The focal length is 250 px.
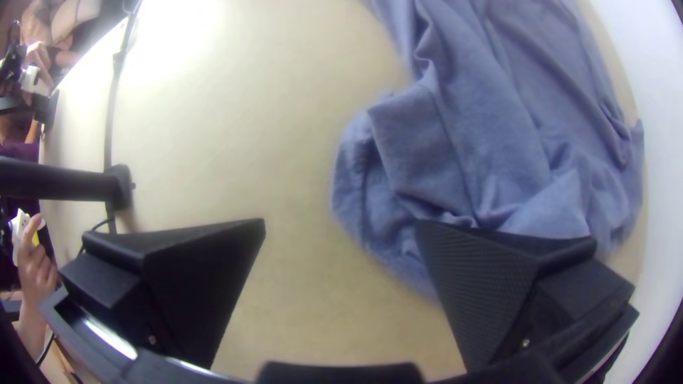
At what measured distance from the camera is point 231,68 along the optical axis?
0.581 ft

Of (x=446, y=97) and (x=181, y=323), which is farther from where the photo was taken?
(x=446, y=97)

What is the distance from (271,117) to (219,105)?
0.048m

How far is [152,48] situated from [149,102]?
0.230 feet

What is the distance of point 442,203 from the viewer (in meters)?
0.146

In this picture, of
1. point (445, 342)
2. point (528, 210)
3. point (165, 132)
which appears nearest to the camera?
point (528, 210)

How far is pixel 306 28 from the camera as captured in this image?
0.587 feet

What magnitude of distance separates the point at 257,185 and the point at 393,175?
0.094 m

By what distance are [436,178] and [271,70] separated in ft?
0.471

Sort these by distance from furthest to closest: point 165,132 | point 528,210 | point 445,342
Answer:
point 165,132
point 445,342
point 528,210

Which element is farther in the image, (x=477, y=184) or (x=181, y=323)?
(x=477, y=184)

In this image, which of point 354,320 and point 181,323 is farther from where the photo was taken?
point 354,320

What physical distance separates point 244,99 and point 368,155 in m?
0.104

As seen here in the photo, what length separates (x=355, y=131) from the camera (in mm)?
158

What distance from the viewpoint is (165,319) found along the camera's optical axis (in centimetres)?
4.0

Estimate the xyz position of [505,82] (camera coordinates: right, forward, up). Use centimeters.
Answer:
(11.6, 13.9, 5.7)

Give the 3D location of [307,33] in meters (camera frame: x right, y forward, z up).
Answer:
(-0.028, 0.178, 0.106)

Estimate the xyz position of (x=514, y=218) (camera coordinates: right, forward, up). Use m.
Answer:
(0.114, 0.129, -0.037)

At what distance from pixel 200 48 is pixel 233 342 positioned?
265 millimetres

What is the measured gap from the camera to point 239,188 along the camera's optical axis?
0.166 meters

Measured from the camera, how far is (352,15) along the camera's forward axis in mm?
179

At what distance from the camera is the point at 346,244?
0.160 meters

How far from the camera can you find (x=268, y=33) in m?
0.180
